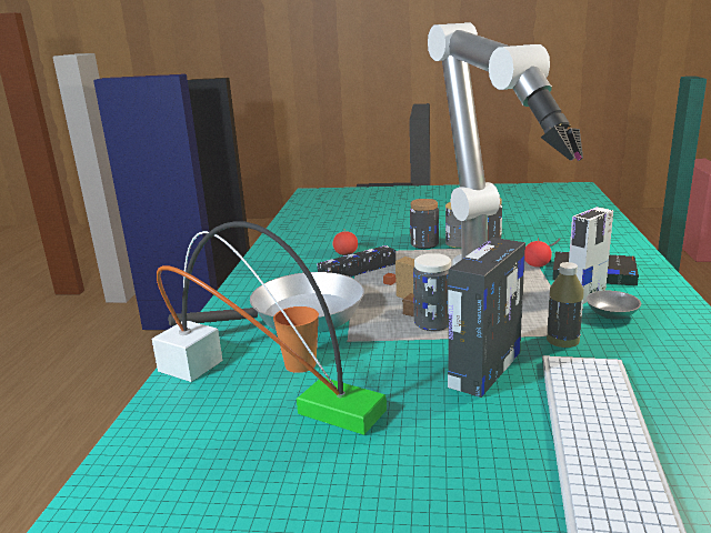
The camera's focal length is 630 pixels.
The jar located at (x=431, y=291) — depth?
1195 millimetres
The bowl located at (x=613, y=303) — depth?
1287 millimetres
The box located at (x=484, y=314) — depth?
963 millimetres
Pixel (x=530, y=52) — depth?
1145 millimetres
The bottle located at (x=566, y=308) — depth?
1118 millimetres
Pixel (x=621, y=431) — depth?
888 millimetres
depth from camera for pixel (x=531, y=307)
1309 millimetres
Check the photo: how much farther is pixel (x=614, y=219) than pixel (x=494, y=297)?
832 millimetres
